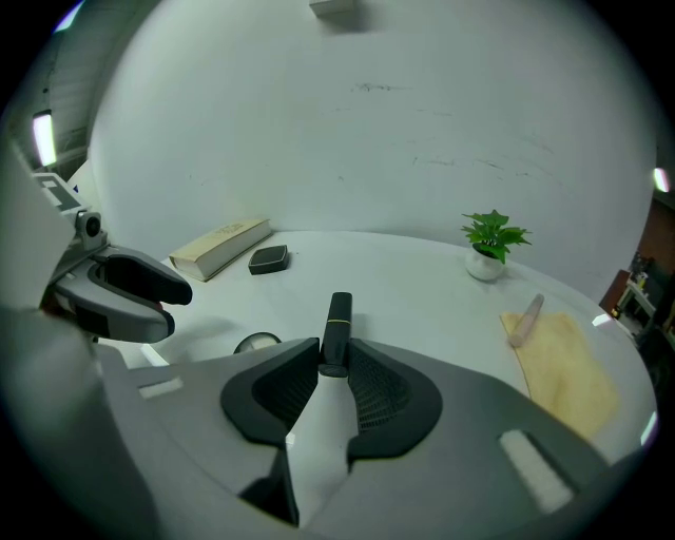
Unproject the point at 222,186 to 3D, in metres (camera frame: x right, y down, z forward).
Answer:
(-0.344, -0.235, 0.381)

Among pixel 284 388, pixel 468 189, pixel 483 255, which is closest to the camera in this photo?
pixel 284 388

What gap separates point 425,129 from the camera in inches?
9.24

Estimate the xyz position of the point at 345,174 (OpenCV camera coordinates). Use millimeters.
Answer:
(16, -198, 318)

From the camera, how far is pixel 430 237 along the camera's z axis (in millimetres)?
350

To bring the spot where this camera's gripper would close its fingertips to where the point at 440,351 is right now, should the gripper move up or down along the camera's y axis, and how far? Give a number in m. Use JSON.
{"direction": "down", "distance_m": 0.029}

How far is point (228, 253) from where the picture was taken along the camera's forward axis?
0.954 ft

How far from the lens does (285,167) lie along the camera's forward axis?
330mm

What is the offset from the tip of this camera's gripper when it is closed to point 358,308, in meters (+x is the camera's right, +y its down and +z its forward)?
(0.030, -0.002, 0.076)

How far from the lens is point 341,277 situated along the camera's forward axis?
9.23 inches

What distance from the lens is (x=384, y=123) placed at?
247mm

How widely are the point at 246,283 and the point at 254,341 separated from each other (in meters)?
0.13

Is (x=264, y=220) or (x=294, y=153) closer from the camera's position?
(x=294, y=153)

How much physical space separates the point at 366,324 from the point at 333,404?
8.4 cm

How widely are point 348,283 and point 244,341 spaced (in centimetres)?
14.7

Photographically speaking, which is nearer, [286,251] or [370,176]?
[286,251]

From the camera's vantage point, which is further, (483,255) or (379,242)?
(379,242)

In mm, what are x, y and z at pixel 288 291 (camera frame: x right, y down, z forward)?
(-70, 37, 217)

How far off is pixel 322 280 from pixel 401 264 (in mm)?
132

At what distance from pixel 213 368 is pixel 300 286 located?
17.4cm

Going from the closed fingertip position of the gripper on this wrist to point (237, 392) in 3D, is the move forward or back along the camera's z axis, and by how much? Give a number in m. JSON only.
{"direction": "back", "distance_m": 0.064}

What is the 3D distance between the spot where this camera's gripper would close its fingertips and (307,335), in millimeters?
58

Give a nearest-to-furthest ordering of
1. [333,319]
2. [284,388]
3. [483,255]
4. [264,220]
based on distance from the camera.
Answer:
1. [284,388]
2. [333,319]
3. [483,255]
4. [264,220]

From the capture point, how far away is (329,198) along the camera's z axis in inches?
13.92

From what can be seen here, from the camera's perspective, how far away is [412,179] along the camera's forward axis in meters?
0.29

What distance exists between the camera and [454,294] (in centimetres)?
18.4

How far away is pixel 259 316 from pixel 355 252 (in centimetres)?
19.5
